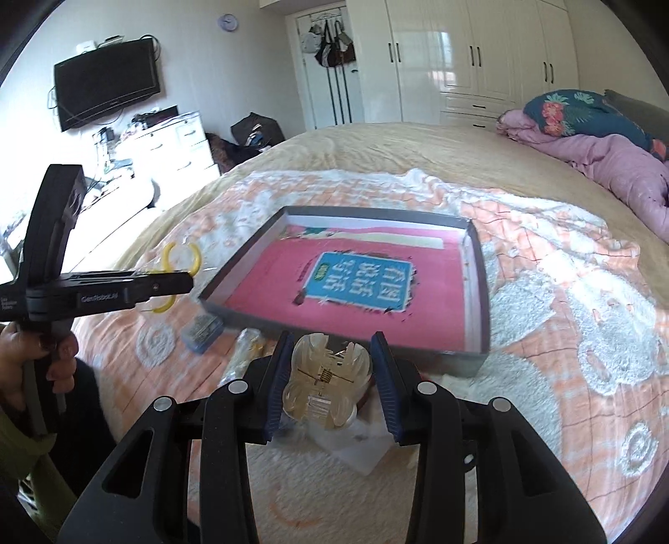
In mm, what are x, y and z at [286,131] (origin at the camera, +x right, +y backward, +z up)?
(-561, -2766, 1762)

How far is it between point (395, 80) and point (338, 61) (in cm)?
99.5

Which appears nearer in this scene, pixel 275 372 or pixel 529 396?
pixel 275 372

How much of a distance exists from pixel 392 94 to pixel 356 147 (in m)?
1.815

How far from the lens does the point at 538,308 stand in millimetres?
222

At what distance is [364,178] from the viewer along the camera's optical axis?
0.588m

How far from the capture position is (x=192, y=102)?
146.2 centimetres

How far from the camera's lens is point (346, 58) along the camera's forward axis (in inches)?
90.15

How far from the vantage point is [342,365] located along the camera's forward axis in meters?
0.123

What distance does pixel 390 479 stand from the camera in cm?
13.7

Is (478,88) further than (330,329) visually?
Yes

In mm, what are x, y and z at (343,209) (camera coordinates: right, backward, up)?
(18, -392, 103)

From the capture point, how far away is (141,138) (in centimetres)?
97.3

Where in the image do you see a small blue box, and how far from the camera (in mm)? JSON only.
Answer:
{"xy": [201, 331], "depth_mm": 248}

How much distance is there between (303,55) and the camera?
240.2 centimetres

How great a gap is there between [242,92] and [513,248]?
8.679ft

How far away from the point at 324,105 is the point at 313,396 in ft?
11.797

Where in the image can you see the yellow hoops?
(182, 257)

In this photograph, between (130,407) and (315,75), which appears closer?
(130,407)

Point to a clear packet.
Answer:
(247, 347)
